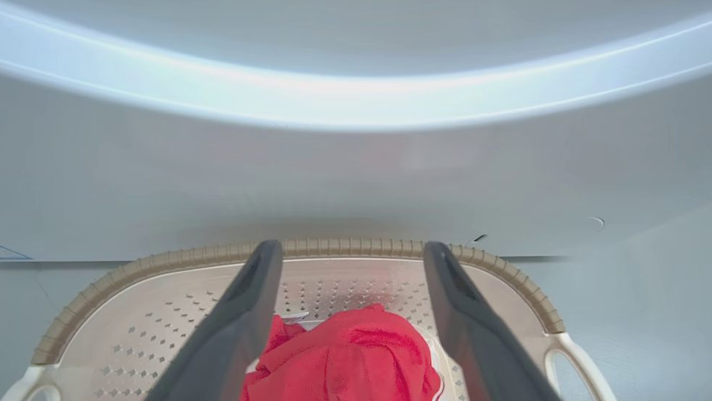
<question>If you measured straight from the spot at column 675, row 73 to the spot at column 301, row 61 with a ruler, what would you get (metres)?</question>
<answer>0.157</answer>
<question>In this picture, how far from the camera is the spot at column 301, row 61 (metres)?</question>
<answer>0.143</answer>
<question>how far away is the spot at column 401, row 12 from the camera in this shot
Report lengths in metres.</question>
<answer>0.132</answer>
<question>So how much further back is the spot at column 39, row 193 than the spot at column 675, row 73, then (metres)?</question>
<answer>0.043</answer>
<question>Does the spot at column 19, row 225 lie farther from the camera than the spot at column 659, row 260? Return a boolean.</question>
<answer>false</answer>
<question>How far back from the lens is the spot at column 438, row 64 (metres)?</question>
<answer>0.148</answer>
